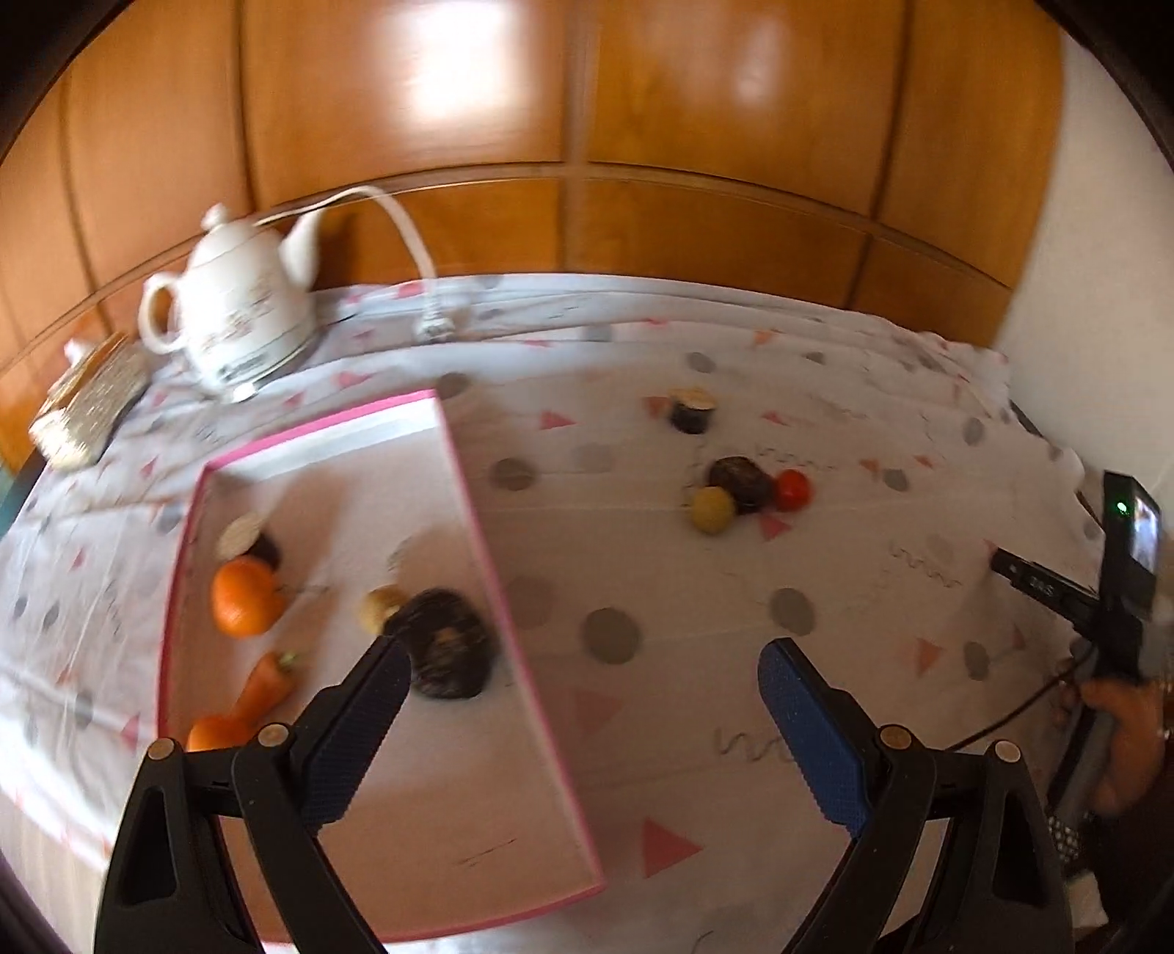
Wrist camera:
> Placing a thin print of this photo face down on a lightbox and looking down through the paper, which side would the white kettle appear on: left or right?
right
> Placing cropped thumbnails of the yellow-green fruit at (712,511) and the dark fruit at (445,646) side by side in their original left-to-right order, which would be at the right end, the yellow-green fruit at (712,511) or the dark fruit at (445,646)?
the yellow-green fruit
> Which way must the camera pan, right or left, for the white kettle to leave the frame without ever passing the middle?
right
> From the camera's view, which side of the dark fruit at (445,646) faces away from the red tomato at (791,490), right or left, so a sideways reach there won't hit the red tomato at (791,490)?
left
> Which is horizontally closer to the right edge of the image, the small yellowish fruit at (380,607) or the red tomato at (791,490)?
the red tomato
